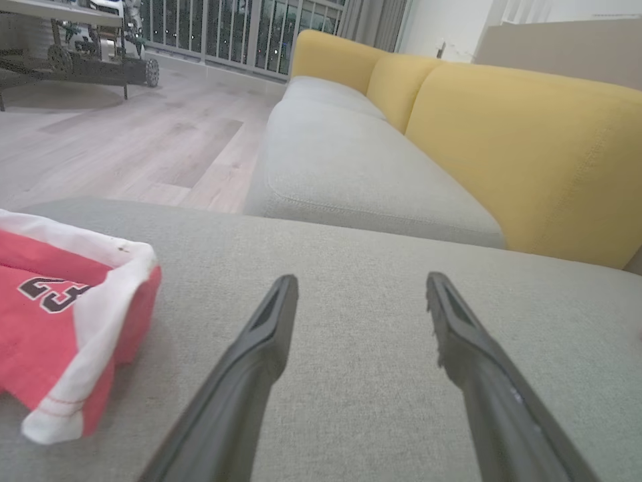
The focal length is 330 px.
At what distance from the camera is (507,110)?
2.772 feet

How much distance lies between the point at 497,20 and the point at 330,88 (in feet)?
3.420

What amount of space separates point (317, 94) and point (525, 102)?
3.897ft

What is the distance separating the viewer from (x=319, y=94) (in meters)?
1.787

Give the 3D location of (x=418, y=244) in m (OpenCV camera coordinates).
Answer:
(0.140, 0.004, 0.453)

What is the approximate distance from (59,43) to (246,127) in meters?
1.472

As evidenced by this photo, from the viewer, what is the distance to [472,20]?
5.808 feet

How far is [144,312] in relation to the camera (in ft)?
0.687

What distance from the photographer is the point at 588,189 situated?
0.609m

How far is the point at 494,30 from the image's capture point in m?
1.518

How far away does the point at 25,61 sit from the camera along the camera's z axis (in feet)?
7.761

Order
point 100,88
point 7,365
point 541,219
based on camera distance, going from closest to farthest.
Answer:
point 7,365
point 541,219
point 100,88

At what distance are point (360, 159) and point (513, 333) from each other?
58.1 cm

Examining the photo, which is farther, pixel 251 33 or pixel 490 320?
pixel 251 33

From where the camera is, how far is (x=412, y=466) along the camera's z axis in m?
0.185

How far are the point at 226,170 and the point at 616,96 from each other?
141.7cm

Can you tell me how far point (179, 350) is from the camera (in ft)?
0.763

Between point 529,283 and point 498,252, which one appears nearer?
point 529,283

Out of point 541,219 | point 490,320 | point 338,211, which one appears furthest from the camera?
point 541,219

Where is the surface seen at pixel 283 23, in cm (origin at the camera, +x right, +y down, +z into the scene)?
(-38.2, -227.6, 352.3)

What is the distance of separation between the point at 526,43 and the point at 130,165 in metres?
1.694

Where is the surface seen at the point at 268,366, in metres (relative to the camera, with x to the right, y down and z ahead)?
(-0.012, 0.030, 0.080)

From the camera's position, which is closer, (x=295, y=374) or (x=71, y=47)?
(x=295, y=374)
